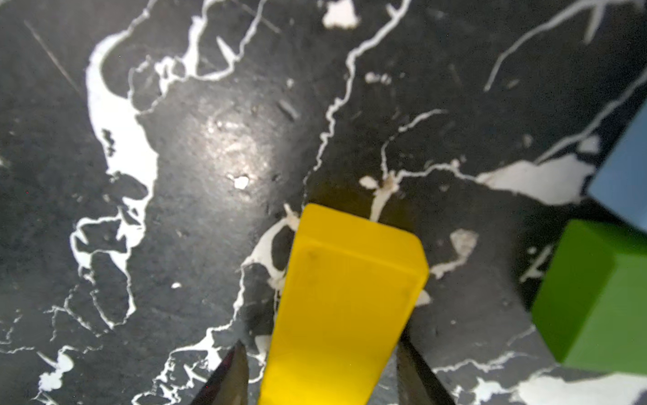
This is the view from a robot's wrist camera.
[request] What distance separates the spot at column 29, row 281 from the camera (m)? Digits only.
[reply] 0.100
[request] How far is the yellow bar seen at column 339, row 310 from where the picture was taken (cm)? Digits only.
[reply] 7.1
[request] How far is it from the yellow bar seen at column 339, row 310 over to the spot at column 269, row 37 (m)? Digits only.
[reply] 0.057
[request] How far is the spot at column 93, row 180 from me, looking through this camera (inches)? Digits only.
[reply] 3.2
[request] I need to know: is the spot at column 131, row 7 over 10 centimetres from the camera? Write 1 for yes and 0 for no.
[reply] 0
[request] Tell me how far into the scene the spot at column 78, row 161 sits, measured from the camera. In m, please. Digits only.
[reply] 0.078
